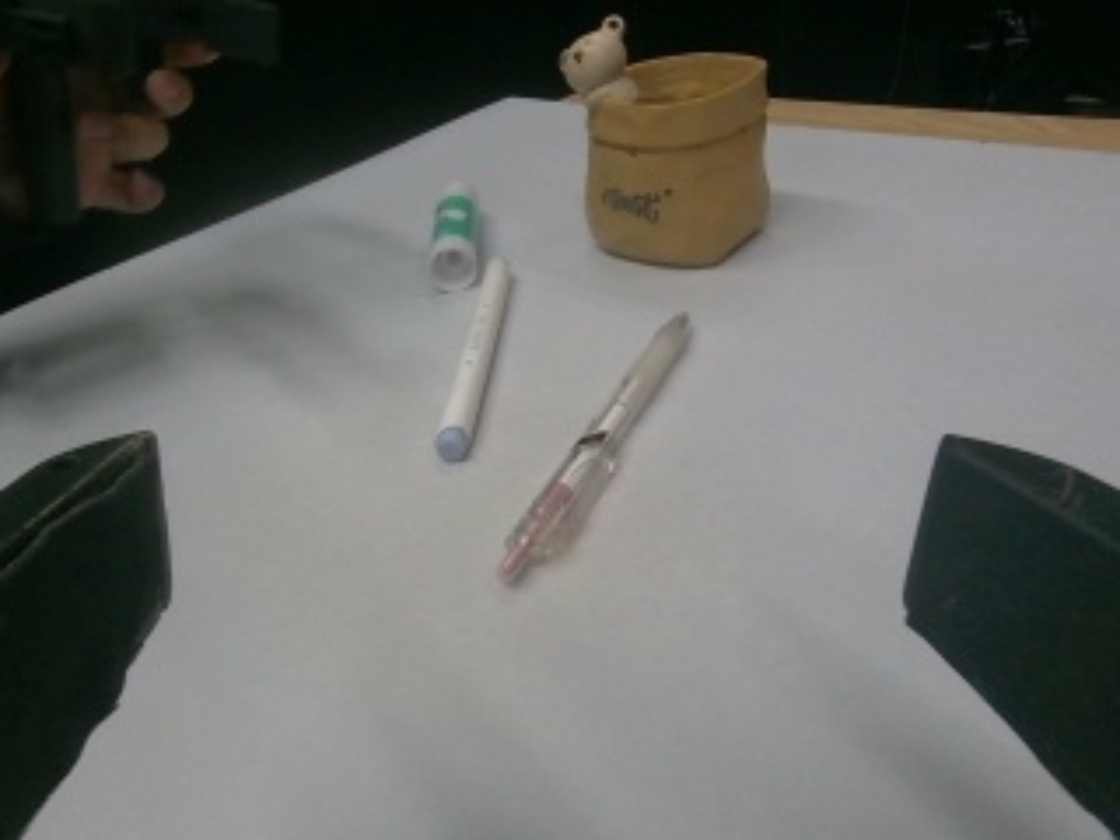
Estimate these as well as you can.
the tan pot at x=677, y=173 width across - 7 cm
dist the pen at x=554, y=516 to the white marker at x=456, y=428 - 6 cm
